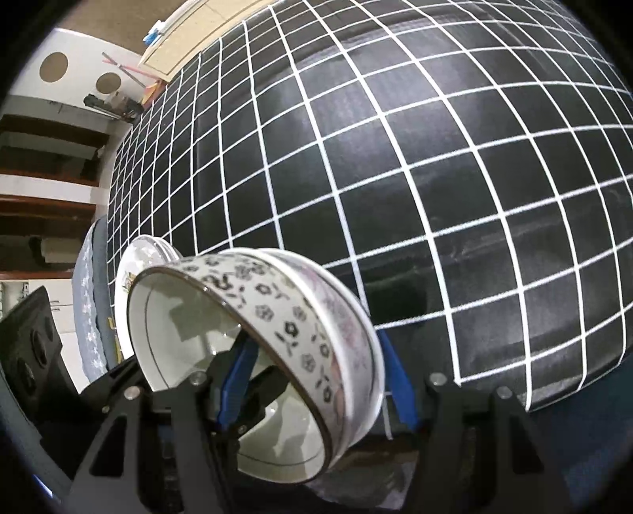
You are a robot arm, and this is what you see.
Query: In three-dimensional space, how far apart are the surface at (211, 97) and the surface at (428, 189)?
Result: Around 286 mm.
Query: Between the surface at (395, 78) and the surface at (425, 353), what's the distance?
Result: Around 206 mm.
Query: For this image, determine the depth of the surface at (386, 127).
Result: Around 147 mm.
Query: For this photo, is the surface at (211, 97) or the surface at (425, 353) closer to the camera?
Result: The surface at (425, 353).
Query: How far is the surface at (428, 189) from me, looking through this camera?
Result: Around 137 mm.
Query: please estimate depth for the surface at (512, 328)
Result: Around 112 mm.
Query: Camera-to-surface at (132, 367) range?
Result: Around 143 mm.
